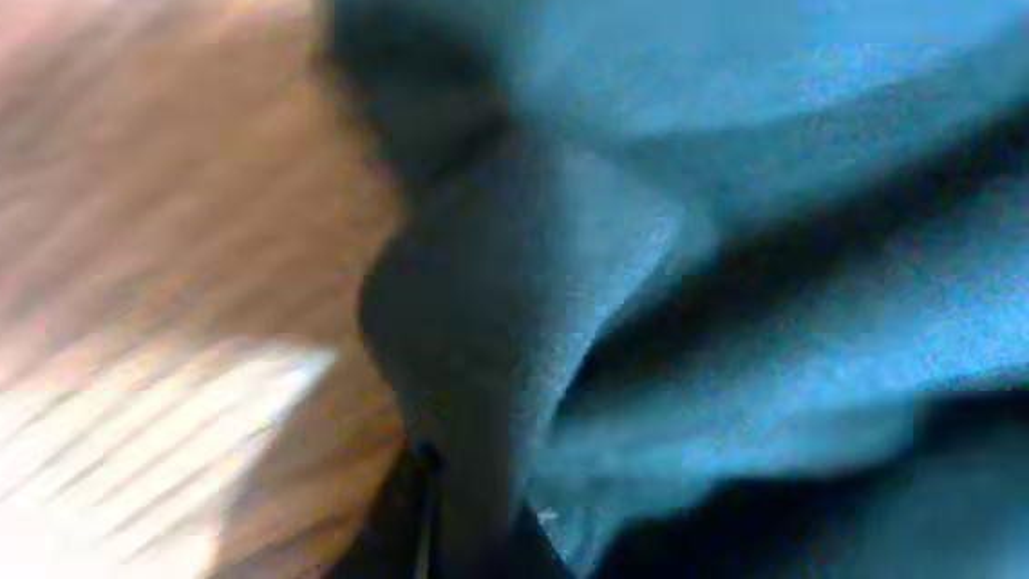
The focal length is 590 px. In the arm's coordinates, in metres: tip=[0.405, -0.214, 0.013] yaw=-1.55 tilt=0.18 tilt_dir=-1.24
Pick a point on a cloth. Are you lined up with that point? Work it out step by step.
Cloth: pixel (469, 379)
Where the gripper would land: (431, 394)
Gap right in the image: about 0.004 m
Gap up in the image: about 0.013 m
Image right, in the arm's axes = (cos(yaw), sin(yaw)) = (cos(-1.55), sin(-1.55)) = (0.021, -1.000)
Image up, in the arm's axes = (-sin(yaw), cos(yaw)) = (1.000, 0.021)
Move = gap right * image right + gap up * image up = 0.004 * (0.021, -1.000) + 0.013 * (1.000, 0.021) = (0.013, -0.004) m
Goal = tip + move = (0.405, -0.214) + (0.013, -0.004) = (0.418, -0.218) m
Length of the move = sqrt(0.013^2 + (-0.004)^2) = 0.014 m
Lined up (within 0.02 m)? 0.014 < 0.02, so yes
